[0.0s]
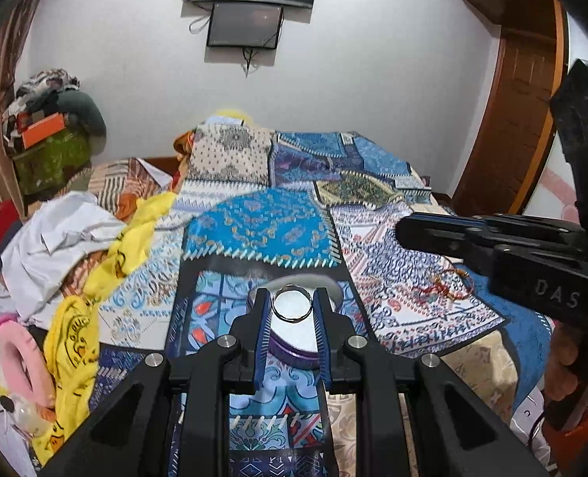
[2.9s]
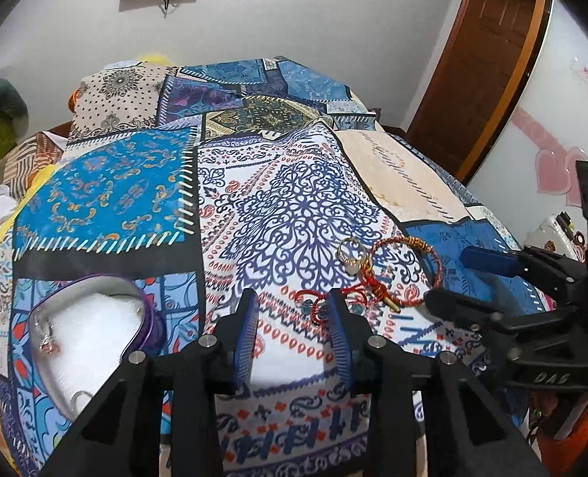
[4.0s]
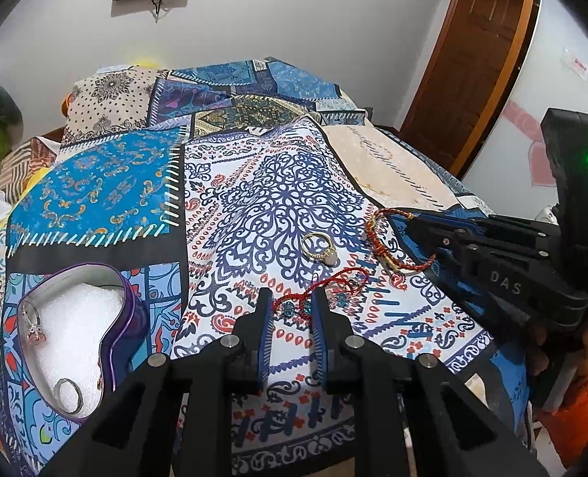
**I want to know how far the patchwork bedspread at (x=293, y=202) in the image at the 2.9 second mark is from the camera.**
17.1 centimeters

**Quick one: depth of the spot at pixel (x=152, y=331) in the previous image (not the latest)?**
11.5 centimeters

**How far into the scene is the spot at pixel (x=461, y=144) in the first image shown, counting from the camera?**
175.8 centimeters

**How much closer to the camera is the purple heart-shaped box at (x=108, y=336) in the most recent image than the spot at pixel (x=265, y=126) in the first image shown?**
132.6 centimeters

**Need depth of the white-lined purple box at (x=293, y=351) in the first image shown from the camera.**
19.6 centimeters

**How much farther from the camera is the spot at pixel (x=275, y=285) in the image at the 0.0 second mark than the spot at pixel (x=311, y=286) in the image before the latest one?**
11.2 centimeters

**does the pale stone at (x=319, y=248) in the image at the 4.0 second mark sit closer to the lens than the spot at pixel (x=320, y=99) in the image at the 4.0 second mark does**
yep

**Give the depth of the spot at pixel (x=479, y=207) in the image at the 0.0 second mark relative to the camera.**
166.6 centimeters

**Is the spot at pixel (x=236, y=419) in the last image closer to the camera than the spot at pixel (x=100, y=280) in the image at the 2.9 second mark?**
yep

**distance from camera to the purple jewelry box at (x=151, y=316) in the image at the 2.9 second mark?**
11.7 centimeters

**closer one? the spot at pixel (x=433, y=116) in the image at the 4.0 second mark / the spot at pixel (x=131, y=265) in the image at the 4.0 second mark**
the spot at pixel (x=131, y=265) in the image at the 4.0 second mark

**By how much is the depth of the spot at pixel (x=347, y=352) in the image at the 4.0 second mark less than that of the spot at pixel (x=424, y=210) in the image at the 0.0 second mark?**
41.6 centimeters

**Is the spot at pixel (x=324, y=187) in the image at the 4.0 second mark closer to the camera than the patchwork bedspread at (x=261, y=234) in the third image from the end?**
yep

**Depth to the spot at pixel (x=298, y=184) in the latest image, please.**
17.9 centimeters

